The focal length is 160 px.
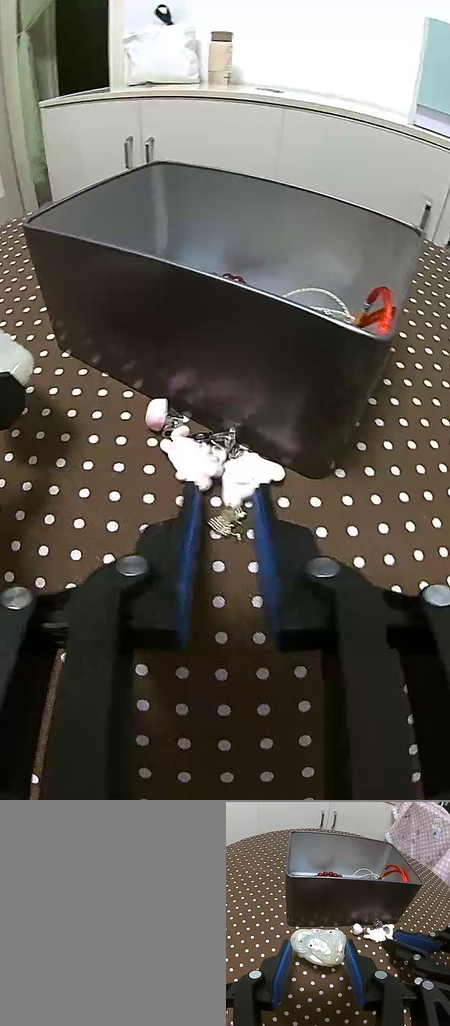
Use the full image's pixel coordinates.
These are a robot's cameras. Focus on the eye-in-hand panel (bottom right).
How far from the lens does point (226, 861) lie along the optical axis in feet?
0.688

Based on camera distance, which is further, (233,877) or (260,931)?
(233,877)

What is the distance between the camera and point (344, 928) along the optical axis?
0.182m

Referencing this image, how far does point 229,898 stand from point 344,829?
0.828 meters

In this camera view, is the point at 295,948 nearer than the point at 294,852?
Yes

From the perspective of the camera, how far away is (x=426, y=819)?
672mm

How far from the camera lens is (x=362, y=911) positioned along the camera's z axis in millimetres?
171

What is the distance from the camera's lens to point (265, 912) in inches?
6.71

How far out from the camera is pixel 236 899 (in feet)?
0.562

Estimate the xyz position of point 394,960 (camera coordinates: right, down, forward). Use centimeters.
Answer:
(6.3, 5.1, 16.8)

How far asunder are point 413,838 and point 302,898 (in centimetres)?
90.1

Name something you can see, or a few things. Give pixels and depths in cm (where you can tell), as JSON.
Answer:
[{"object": "dark box", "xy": [352, 901], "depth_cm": 15.4}, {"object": "white cord", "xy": [363, 872]}, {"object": "pink charm bracelet", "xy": [372, 931]}]

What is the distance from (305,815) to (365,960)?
83.4cm

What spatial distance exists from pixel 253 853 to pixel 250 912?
0.434ft

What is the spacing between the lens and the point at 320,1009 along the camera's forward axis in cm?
12.1

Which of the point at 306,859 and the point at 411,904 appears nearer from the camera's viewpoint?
the point at 306,859

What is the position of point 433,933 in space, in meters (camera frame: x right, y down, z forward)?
(0.103, 0.022, 0.154)

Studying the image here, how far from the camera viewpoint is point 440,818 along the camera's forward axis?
0.590 meters
